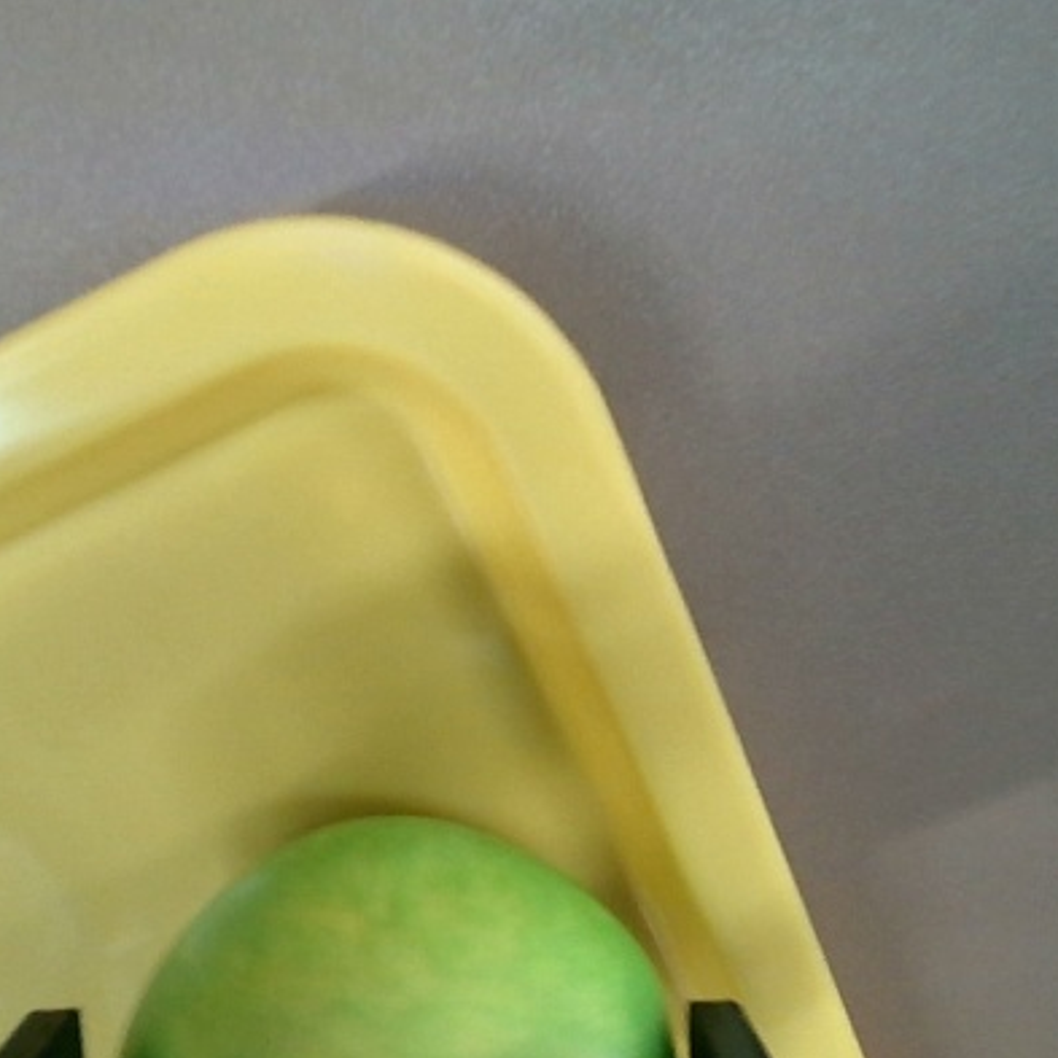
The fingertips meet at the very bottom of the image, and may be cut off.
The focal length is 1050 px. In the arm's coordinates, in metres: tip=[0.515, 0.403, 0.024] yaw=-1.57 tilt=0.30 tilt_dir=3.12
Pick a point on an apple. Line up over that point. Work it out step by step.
Apple: pixel (399, 1051)
Spot straight below the gripper: (394, 923)
Offset right in the picture ≈ 0.005 m
Offset up in the picture ≈ 0.028 m (measured in the arm's xy plane; from this camera angle, the point appears below the landing spot)
Picture right, in the arm's axes = (cos(yaw), sin(yaw)) = (cos(-1.57), sin(-1.57)) = (0.001, -1.000)
Picture up, in the arm's axes = (-sin(yaw), cos(yaw)) = (1.000, 0.001)
Move = offset right × picture right + offset up × picture up = 0.005 × (0.001, -1.000) + 0.028 × (1.000, 0.001) = (0.028, -0.005) m
Target = tip + move = (0.515, 0.403) + (0.028, -0.005) = (0.543, 0.398) m
Length of the move = √(0.028² + (-0.005)²) = 0.028 m
Lined up to begin with (within 0.02 m)? 0.028 ≥ 0.02, so no
